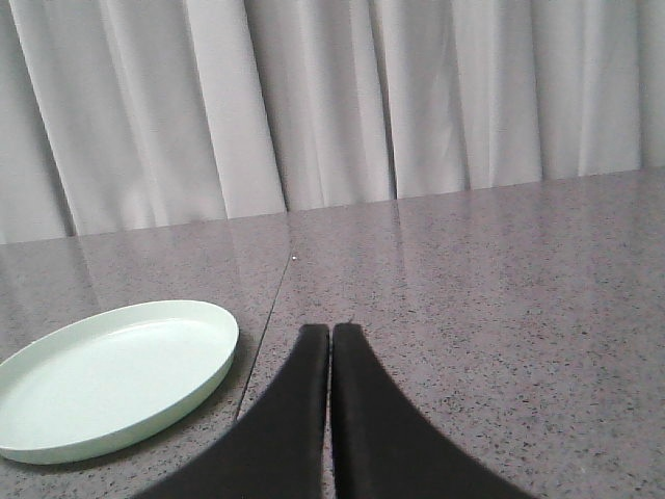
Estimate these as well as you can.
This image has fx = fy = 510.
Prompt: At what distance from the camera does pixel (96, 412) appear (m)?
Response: About 0.349m.

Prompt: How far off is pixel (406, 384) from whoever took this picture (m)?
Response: About 0.339m.

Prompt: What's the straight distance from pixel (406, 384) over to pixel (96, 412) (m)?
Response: About 0.209m.

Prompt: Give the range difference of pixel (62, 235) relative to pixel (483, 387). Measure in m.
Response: About 0.493m.

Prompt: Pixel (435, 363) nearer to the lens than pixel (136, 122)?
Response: Yes.

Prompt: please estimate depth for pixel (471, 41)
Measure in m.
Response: About 0.732m.

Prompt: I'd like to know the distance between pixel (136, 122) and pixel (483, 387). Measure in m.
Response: About 0.650m.

